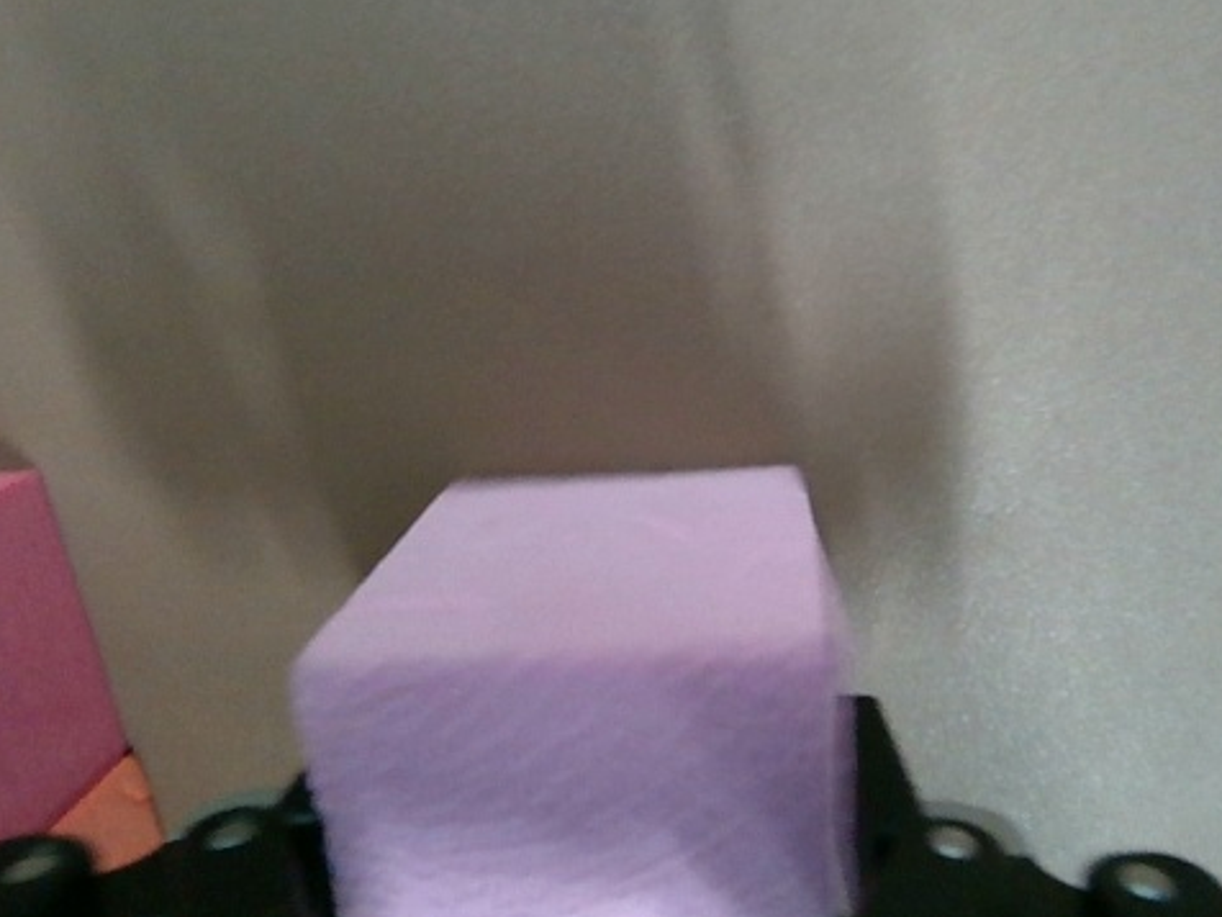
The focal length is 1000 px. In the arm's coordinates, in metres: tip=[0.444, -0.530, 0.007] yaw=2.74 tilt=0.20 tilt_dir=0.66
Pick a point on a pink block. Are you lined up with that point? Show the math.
Pink block: pixel (576, 733)
Spot straight below the gripper: (620, 767)
Gap right in the picture ≈ 0.004 m
Gap up in the picture ≈ 0.035 m
Picture right, in the arm's axes = (cos(yaw), sin(yaw)) = (cos(2.74), sin(2.74)) = (-0.920, 0.391)
Picture up, in the arm's axes = (-sin(yaw), cos(yaw)) = (-0.391, -0.920)
Move = gap right × picture right + gap up × picture up = 0.004 × (-0.920, 0.391) + 0.035 × (-0.391, -0.920) = (-0.017, -0.031) m
Target = tip + move = (0.444, -0.530) + (-0.017, -0.031) = (0.427, -0.561) m
Distance to move = √((-0.017)² + (-0.031)²) = 0.035 m
Lined up (within 0.02 m)? 0.035 ≥ 0.02, so no
